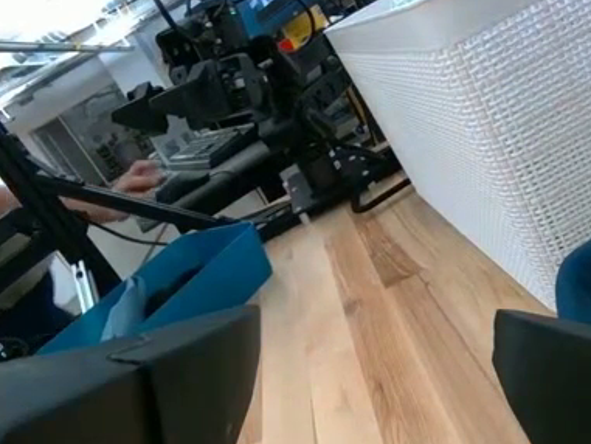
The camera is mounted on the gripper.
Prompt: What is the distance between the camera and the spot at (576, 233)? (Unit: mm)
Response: 281

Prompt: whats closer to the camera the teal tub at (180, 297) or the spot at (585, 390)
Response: spot at (585, 390)

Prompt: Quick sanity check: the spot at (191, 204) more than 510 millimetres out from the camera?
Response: Yes

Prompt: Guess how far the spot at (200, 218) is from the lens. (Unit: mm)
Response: 775

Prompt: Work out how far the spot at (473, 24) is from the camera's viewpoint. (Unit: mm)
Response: 231

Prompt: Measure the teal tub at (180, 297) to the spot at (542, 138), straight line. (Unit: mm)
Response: 403

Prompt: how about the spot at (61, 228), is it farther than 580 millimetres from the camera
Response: Yes

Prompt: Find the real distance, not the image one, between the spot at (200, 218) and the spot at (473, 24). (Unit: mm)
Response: 595

